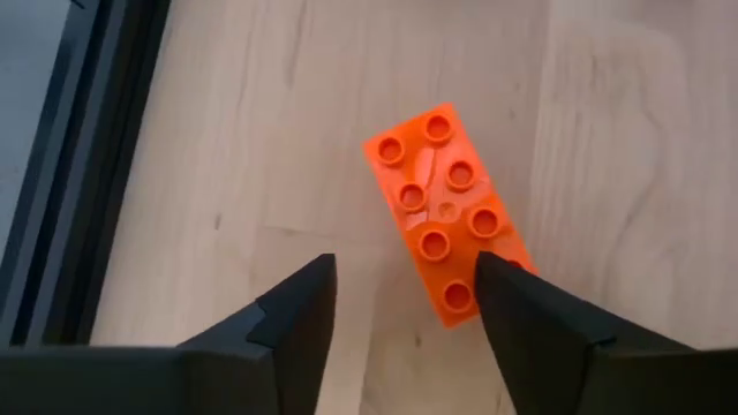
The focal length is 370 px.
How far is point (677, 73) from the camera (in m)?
0.12
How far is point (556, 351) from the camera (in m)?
0.07
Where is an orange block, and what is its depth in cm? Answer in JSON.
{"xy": [452, 216], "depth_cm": 10.8}
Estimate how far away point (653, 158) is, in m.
0.12
